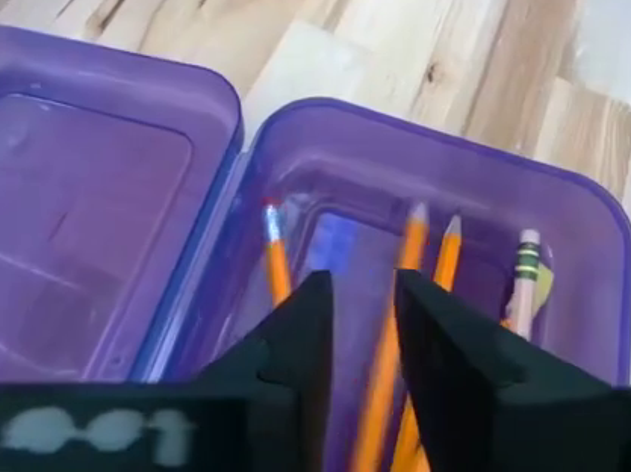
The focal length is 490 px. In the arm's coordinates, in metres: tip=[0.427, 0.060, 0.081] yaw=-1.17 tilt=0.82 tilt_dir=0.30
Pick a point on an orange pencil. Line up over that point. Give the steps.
Orange pencil: pixel (279, 271)
Spot straight below the gripper: (328, 357)
Gap right in the picture ≈ -0.020 m
Gap up in the picture ≈ 0.030 m
Picture right, in the arm's axes = (cos(yaw), sin(yaw)) = (cos(-1.17), sin(-1.17)) = (0.390, -0.921)
Picture up, in the arm's axes = (-sin(yaw), cos(yaw)) = (0.921, 0.390)
Move = gap right * picture right + gap up * picture up = -0.020 * (0.390, -0.921) + 0.030 * (0.921, 0.390) = (0.020, 0.030) m
New position = tip + move = (0.427, 0.060) + (0.020, 0.030) = (0.447, 0.090) m
Distance to move = sqrt(0.020^2 + 0.030^2) = 0.036 m
Lined up to begin with (within 0.02 m)? 0.036 >= 0.02, so no
